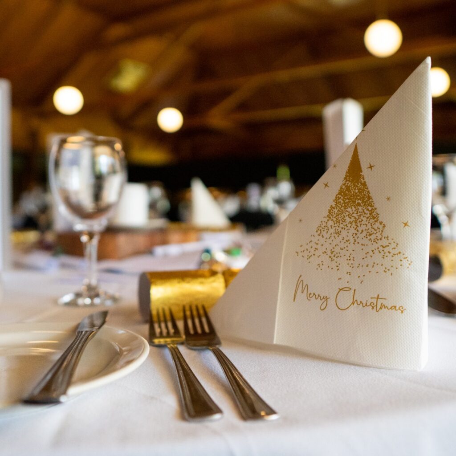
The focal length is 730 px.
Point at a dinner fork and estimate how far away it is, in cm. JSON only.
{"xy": [230, 370], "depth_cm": 45.9}
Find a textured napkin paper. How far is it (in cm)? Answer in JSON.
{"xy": [350, 249], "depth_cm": 49.8}
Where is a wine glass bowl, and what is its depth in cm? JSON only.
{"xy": [87, 198], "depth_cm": 72.9}
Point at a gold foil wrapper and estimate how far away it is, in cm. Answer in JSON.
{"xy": [181, 289], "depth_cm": 60.7}
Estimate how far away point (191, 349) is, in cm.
51.5
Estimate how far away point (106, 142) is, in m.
0.724
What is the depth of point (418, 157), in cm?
47.6
